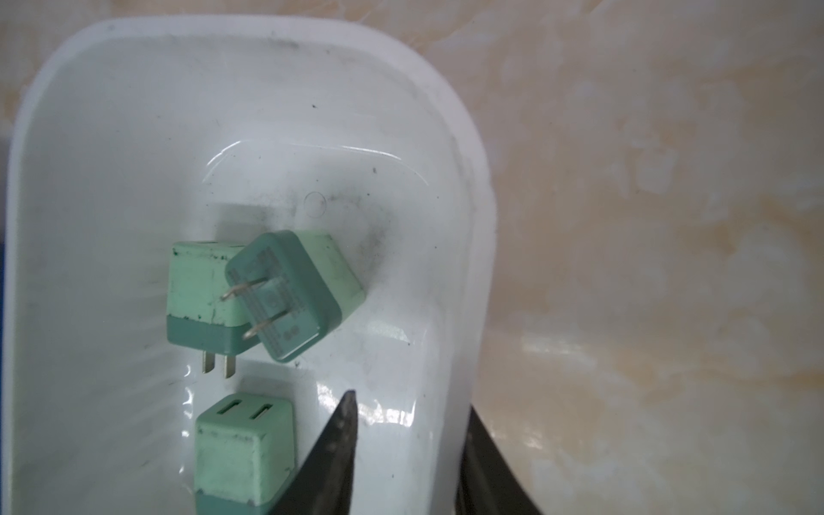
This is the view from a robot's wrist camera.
So is the white plastic tub near (195, 127) left of the fingers, or right of them?
Answer:
left
Which way and how far, on each of its three axes, should the hand travel to reach the green plug near (244, 437)? Round it.
Answer:
7 centimeters to the left, 3 centimeters down, 1 centimeter forward
